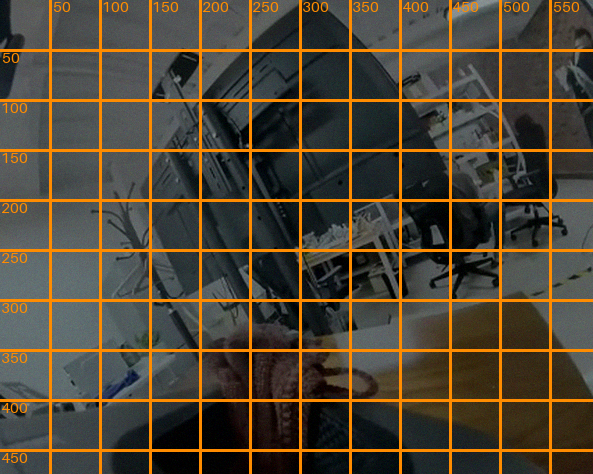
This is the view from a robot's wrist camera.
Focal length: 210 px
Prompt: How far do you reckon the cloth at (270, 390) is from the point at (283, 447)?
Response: 3.0 centimetres.

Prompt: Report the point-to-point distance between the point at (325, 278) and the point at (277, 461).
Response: 148.0 centimetres.

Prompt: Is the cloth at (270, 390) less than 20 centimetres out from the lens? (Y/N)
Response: Y.

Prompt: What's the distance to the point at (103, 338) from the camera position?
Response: 126.2 centimetres.

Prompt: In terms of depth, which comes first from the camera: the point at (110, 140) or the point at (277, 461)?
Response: The point at (277, 461).

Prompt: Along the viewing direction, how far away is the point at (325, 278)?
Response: 151.1 centimetres.

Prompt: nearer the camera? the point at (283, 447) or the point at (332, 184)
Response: The point at (283, 447).

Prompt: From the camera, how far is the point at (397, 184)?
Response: 49.6 centimetres.

